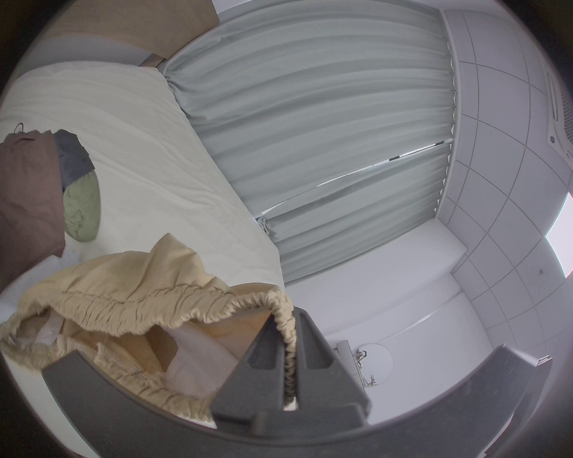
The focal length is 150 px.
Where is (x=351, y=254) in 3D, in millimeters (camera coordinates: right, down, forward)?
(937, 361, 2110)

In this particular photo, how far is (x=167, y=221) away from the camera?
0.442m

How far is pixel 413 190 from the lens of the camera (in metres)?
1.528

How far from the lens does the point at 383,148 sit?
1181 mm

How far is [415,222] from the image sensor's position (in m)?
1.960

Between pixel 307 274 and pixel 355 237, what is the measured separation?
0.861 meters

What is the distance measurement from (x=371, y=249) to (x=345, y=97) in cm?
200.2

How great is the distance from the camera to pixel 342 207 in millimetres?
1513

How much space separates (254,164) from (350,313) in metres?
2.090

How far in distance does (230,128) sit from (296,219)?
3.211 ft

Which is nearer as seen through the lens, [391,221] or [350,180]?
[350,180]

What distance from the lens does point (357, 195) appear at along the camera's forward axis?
143.4 cm

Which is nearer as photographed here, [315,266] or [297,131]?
[297,131]

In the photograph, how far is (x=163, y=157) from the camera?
1.628 feet

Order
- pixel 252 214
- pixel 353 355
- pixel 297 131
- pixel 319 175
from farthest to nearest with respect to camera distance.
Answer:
pixel 353 355 > pixel 252 214 > pixel 319 175 > pixel 297 131

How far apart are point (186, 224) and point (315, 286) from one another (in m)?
2.021

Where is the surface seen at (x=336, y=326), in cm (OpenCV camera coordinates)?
(68.9, 133.3, 184.8)

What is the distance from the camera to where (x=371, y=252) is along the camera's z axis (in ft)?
7.056

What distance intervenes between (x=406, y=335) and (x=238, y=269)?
2614mm

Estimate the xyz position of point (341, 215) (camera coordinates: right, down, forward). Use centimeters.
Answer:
(57.9, -15.0, 158.1)

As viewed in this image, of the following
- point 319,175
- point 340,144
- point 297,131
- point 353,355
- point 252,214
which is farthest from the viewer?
point 353,355

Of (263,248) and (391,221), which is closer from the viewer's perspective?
(263,248)

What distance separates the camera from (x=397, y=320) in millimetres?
1817
